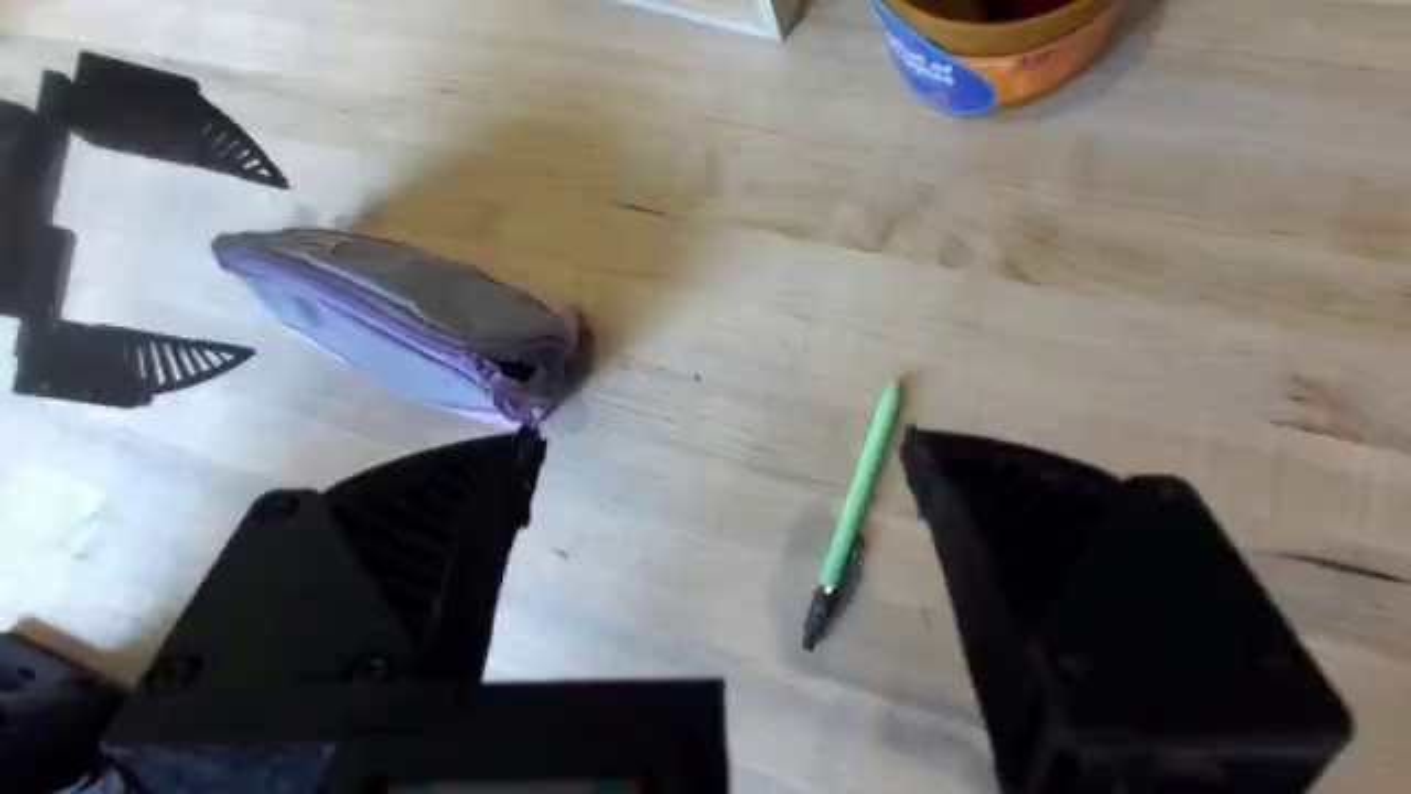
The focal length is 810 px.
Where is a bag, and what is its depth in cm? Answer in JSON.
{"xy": [397, 320], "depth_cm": 41.4}
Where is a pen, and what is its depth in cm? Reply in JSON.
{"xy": [856, 508], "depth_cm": 42.4}
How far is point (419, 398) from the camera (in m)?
0.464
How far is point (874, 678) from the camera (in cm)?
41.3
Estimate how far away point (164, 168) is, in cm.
60.7
